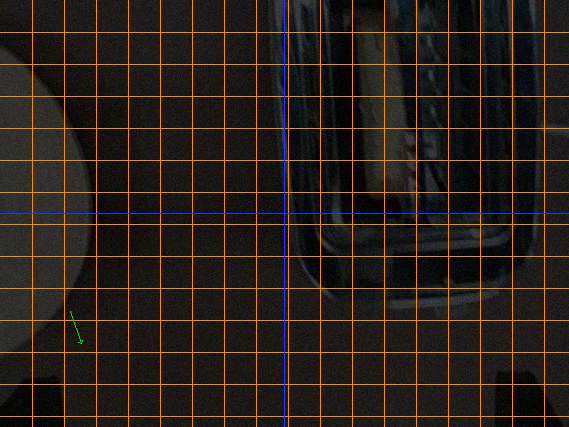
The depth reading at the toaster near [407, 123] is 426 mm.
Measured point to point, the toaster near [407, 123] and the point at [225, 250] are 271 mm apart.
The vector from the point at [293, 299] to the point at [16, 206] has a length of 250 mm.
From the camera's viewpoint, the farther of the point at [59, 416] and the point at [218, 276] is the point at [218, 276].
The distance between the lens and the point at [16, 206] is 634 mm.
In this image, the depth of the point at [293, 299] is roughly 660 mm.
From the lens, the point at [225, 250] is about 653 mm away.
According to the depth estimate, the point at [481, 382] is 668 mm from the camera.
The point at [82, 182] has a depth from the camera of 607 mm.
